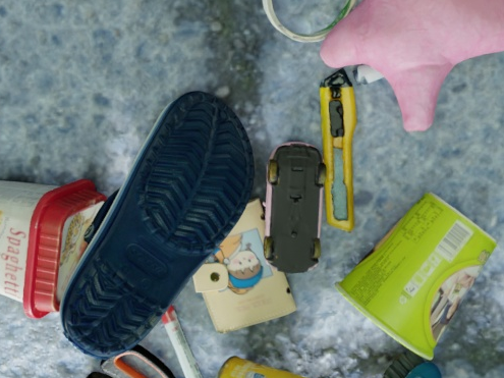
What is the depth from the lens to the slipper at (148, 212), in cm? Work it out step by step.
Edge pixels: (234, 112), (82, 352)
Real size across the view ≈ 25.6 cm
Size in pixels = √((234 − 82)² + (352 − 112)²) = 284 px
Focal length ≈ 930 px
Distance = focal length × real size ÷ size in pixels = 930 × 25.6 ÷ 284 = 83.8 cm
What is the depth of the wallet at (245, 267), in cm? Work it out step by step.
Edge pixels: (249, 202), (287, 315)
Real size across the view ≈ 11.4 cm
Size in pixels = √((287 − 249)² + (315 − 202)²) = 119 px
Distance = focal length × real size ÷ size in pixels = 930 × 11.4 ÷ 119 = 89.1 cm
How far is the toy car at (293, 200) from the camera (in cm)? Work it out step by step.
Edge pixels: (297, 142), (290, 273)
Real size across the view ≈ 12.2 cm
Size in pixels = √((297 − 290)² + (273 − 142)²) = 131 px
Distance = focal length × real size ÷ size in pixels = 930 × 12.2 ÷ 131 = 86.6 cm
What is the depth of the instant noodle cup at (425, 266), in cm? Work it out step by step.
Edge pixels: (466, 217), (380, 328)
Real size across the view ≈ 12.8 cm
Size in pixels = √((466 − 380)² + (328 − 217)²) = 140 px
Distance = focal length × real size ÷ size in pixels = 930 × 12.8 ÷ 140 = 85.0 cm
